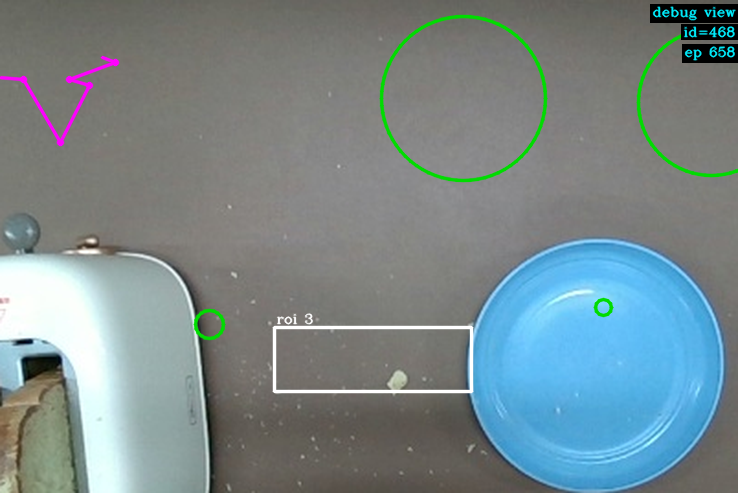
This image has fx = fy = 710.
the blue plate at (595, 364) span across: 20 cm
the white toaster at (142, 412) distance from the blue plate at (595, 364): 34 cm
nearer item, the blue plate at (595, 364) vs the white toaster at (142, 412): the white toaster
